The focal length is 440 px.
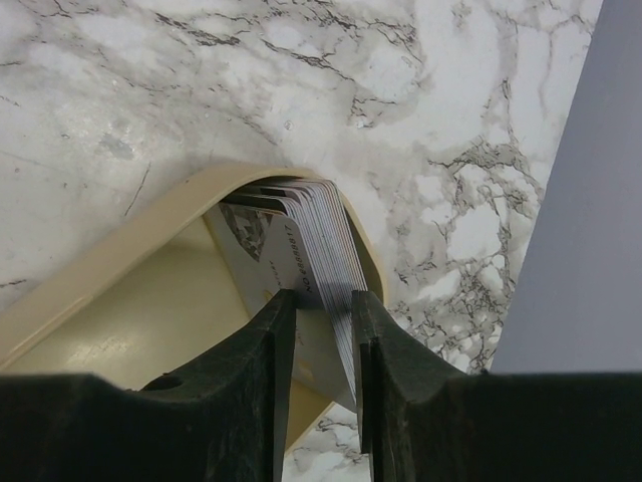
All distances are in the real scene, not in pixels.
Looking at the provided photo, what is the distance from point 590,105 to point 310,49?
26.1 centimetres

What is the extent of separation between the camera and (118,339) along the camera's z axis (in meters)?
0.167

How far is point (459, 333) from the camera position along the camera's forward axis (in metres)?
0.298

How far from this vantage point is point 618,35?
1.051 feet

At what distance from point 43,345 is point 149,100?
9.2cm

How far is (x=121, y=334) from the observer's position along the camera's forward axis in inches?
6.59

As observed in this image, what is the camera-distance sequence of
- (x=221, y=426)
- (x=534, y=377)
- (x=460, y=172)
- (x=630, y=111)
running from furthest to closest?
(x=630, y=111), (x=460, y=172), (x=221, y=426), (x=534, y=377)

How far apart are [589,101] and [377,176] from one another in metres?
0.224

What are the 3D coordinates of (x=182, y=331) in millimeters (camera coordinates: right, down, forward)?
(-57, 37, 181)

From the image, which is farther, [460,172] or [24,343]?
[460,172]

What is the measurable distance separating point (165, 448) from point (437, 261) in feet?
0.776

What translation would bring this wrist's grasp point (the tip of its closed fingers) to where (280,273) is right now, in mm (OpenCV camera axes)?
(-15, -8, 1)

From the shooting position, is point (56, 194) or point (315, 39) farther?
point (315, 39)

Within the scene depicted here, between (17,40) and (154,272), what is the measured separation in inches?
3.31

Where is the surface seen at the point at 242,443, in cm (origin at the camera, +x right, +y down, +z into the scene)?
(-1.2, 3.1, 6.7)

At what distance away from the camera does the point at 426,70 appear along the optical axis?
0.226m

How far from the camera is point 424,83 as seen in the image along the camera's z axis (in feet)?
0.747

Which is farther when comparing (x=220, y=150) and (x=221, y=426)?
(x=220, y=150)

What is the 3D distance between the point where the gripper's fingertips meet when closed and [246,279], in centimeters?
4.0

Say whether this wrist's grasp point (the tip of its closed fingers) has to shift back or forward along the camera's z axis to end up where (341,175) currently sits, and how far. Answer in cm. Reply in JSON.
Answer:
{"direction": "forward", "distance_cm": 6.1}

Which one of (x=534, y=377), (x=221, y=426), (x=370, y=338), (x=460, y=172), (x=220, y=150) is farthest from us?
(x=460, y=172)

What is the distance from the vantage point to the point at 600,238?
31.2cm

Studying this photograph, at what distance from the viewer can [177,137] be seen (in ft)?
0.535

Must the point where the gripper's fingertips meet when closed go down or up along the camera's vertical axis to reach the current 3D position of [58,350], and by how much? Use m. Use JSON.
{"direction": "down", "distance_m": 0.019}

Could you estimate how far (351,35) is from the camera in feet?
0.643

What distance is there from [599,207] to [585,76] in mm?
107

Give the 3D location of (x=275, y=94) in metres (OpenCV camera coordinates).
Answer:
(-0.019, -0.060, 0.181)
